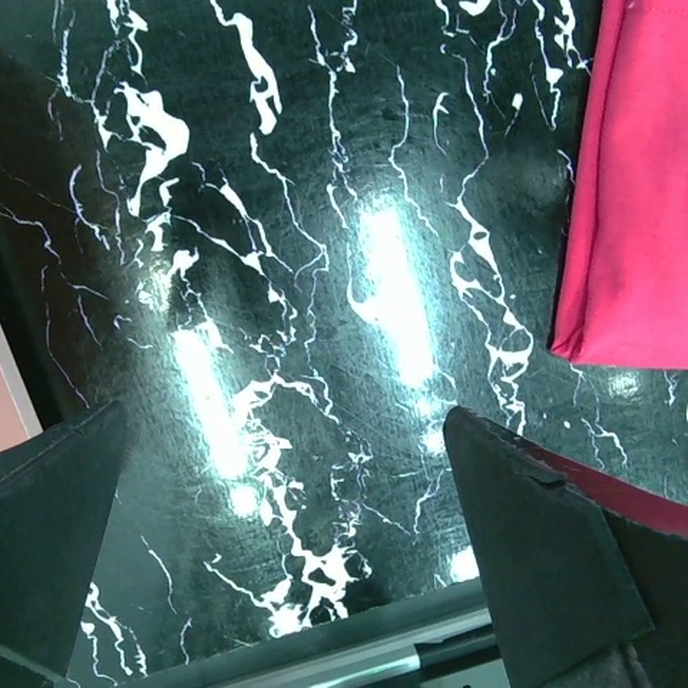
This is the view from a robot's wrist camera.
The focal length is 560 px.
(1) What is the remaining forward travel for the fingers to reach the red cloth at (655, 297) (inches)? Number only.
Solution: 4.9
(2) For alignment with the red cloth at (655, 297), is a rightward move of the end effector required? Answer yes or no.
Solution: Yes.
